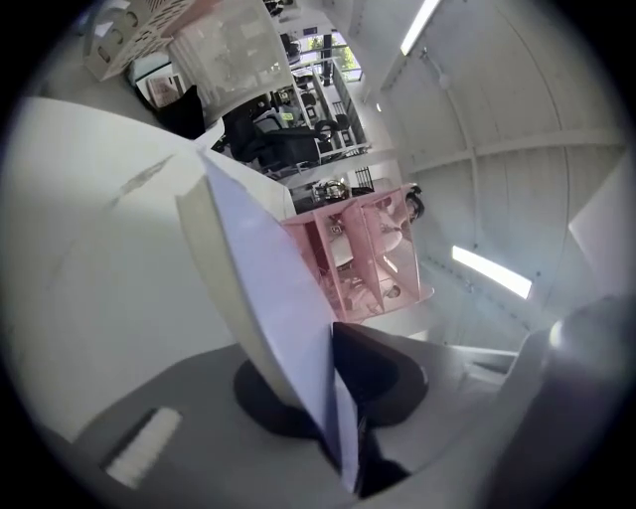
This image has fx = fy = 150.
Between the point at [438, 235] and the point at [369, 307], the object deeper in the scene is the point at [438, 235].
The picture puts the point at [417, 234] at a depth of 3.04 m.
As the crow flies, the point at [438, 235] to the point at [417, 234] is 0.56 m.
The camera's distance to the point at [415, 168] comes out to 2.32 m.
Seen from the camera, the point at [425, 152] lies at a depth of 2.05 m.
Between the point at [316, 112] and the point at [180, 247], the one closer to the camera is the point at [180, 247].
